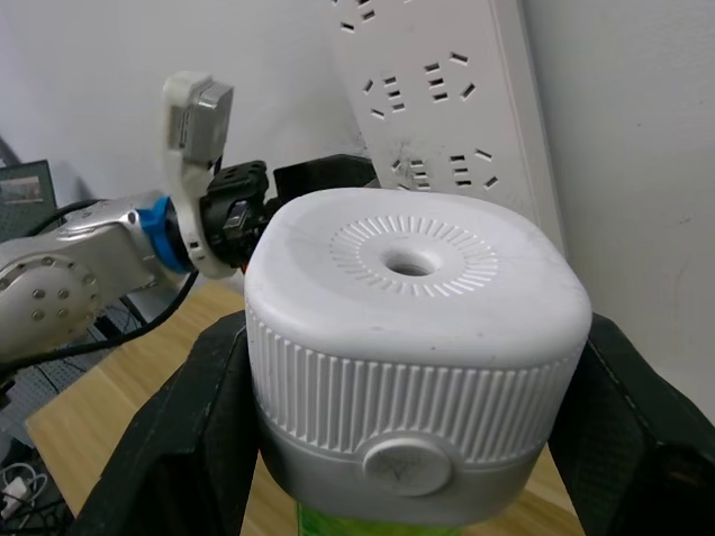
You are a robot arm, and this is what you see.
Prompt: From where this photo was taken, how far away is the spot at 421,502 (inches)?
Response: 2.7 in

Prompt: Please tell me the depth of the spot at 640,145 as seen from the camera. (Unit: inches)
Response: 7.3 in

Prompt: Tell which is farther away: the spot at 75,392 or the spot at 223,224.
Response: the spot at 75,392

